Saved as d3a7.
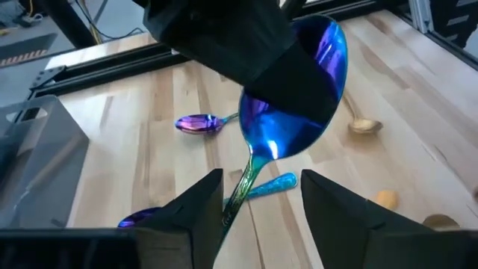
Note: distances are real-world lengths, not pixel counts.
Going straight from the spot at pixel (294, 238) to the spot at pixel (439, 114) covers 24.8 centimeters.
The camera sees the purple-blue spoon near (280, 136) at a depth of 10.6 centimeters.
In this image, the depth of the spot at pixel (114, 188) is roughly 32.2 centimeters.
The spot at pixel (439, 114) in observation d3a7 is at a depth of 30.7 centimeters.
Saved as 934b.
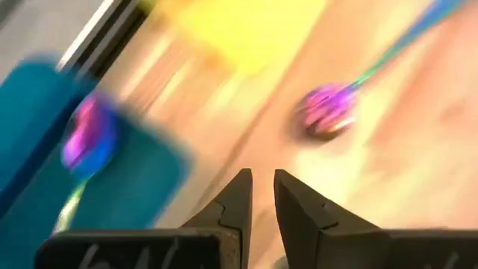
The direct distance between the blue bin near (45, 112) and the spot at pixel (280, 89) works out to 18.9 centimeters.
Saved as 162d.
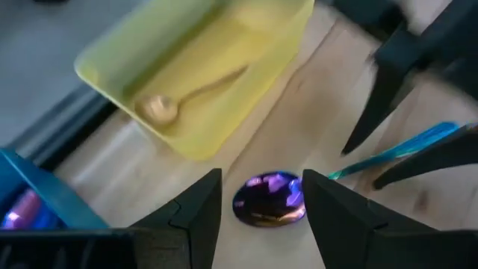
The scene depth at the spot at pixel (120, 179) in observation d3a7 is 33.0 centimeters.
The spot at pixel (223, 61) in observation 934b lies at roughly 21.5 centimeters from the camera.
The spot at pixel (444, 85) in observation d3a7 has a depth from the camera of 33.6 centimeters.
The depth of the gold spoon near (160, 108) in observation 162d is 22.5 centimeters.
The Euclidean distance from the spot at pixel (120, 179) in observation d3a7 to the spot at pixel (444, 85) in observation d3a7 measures 46.8 centimeters.
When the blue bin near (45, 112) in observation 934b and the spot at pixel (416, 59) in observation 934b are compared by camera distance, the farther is the spot at pixel (416, 59) in observation 934b.
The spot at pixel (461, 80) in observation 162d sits 13.8 centimeters from the camera.
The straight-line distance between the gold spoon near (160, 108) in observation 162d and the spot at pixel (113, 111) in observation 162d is 6.1 centimeters.
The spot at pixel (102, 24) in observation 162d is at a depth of 161.3 centimeters.
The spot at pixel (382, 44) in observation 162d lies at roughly 15.7 centimeters from the camera.
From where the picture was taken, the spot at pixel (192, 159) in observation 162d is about 21.3 centimeters away.
